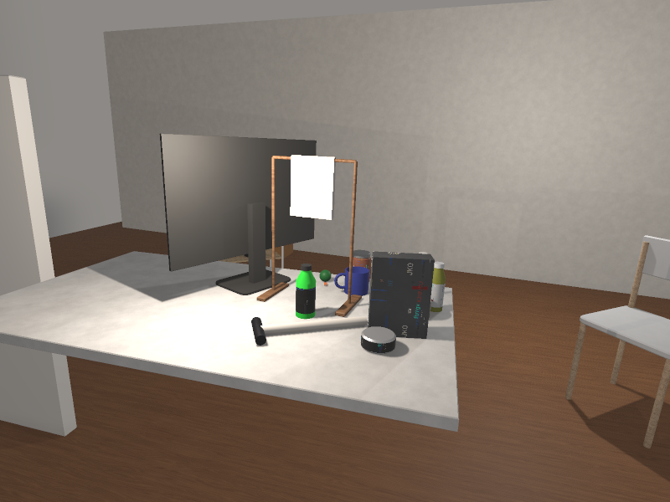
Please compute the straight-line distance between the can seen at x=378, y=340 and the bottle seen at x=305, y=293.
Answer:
0.26 m
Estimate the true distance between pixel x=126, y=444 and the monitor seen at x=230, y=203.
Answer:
1.18 m
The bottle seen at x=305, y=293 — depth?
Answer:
1.13 m
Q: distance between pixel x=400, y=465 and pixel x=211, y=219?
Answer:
1.23 m
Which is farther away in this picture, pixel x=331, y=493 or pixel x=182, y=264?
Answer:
pixel x=331, y=493
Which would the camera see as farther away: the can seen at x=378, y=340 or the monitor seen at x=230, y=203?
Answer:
the monitor
